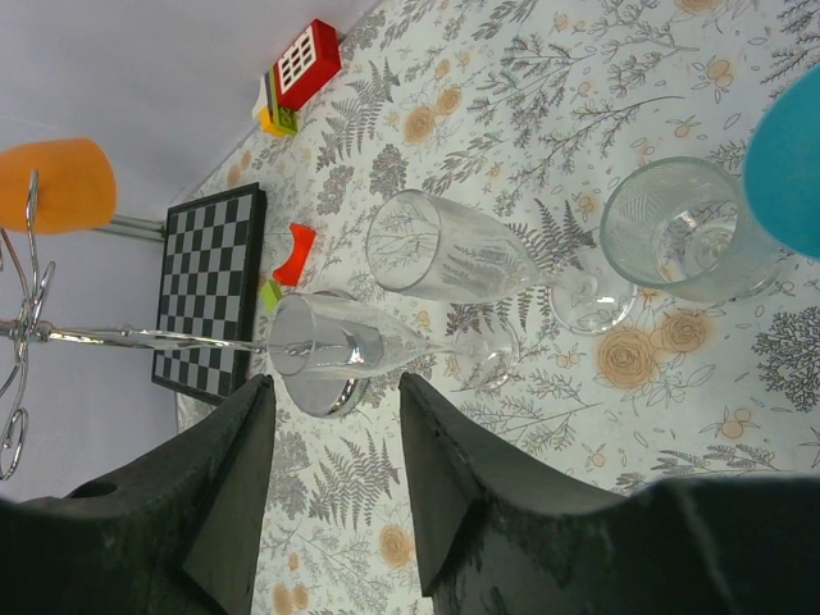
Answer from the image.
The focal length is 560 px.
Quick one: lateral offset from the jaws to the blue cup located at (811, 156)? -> It comes to 0.173m to the right.
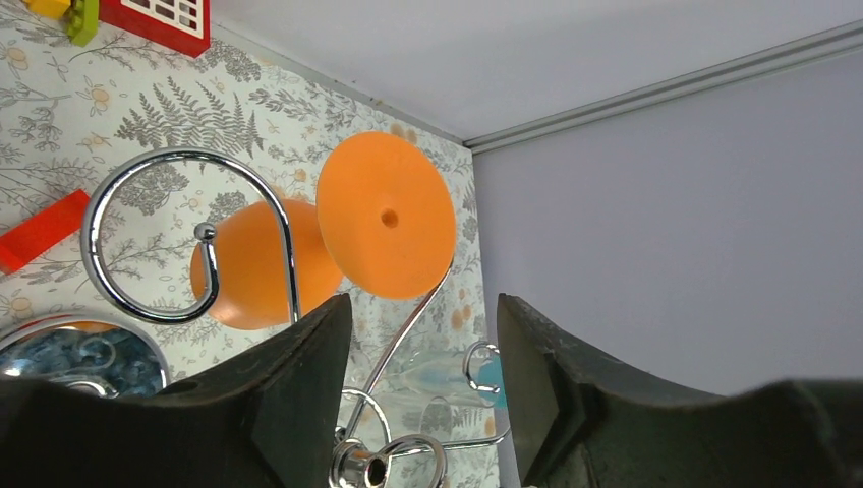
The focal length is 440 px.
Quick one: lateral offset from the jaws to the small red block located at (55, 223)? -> It comes to 0.303m to the left.
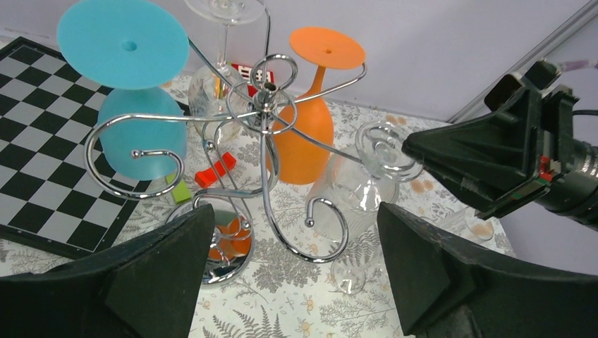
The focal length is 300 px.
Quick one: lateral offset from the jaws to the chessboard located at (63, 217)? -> It comes to 0.318m to the left.
